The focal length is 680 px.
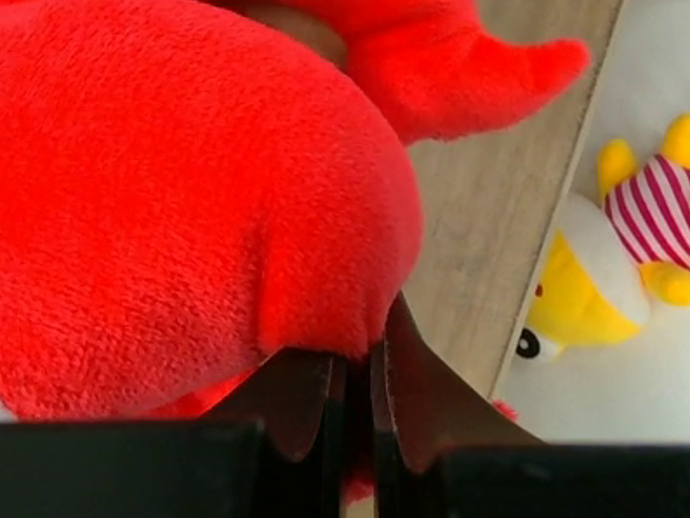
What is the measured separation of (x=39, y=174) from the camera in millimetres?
100

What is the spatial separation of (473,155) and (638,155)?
0.742 feet

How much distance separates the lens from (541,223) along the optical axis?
34.5 cm

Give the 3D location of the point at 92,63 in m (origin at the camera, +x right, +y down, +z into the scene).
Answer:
(-0.038, -0.029, 0.100)

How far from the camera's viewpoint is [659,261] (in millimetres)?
456

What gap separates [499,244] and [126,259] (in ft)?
0.906

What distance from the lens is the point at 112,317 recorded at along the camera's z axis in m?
0.103

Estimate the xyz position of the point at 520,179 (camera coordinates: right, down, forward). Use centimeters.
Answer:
(9.2, -4.2, 35.2)

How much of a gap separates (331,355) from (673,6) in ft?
1.760

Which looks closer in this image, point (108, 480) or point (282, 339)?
point (108, 480)

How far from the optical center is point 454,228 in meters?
0.368

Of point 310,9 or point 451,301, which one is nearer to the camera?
point 310,9

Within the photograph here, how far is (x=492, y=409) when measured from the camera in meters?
0.080

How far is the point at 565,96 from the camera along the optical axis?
1.130 ft

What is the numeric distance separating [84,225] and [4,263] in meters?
0.012

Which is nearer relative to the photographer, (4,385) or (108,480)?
(108,480)

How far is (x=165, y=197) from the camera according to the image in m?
0.103

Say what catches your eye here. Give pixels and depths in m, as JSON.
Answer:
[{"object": "shark", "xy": [120, 199], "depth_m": 0.102}]
